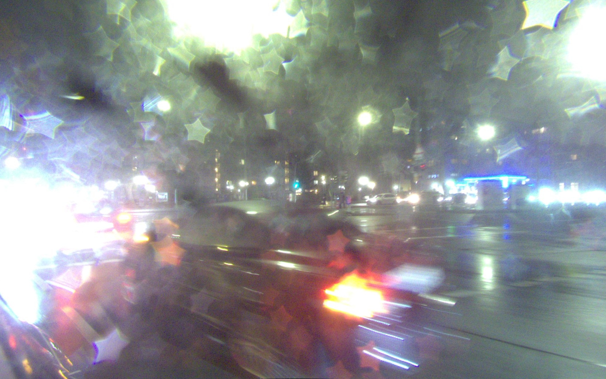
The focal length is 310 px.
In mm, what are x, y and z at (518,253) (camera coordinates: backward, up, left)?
(-7533, -1505, -5269)

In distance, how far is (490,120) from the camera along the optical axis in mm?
77073

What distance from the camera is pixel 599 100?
1176 centimetres

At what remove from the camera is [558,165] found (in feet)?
258

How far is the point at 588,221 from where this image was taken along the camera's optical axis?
1472 cm

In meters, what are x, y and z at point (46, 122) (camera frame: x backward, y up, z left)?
(-35.72, 7.29, 28.59)

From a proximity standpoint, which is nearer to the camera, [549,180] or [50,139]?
[50,139]

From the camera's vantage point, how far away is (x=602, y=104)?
38.3 ft

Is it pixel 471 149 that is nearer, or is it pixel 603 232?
pixel 603 232

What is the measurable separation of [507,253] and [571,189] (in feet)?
300

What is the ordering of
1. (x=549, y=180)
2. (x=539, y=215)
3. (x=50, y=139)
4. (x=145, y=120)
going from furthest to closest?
(x=549, y=180)
(x=145, y=120)
(x=50, y=139)
(x=539, y=215)

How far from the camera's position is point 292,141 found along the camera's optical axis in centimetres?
7789

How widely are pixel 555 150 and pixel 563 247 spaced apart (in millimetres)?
91651

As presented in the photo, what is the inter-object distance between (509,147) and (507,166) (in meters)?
4.94

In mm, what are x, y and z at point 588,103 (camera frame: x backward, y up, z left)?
(-11988, 3149, -11042)

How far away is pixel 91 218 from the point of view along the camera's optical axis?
295 inches

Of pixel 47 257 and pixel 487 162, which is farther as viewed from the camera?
pixel 487 162

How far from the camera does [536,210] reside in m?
21.4

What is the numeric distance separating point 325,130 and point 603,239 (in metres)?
66.7

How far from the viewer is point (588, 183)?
72.4 m

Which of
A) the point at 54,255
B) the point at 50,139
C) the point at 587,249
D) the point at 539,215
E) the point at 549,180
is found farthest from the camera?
the point at 549,180

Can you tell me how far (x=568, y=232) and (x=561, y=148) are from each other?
87.2m

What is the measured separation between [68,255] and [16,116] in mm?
34627
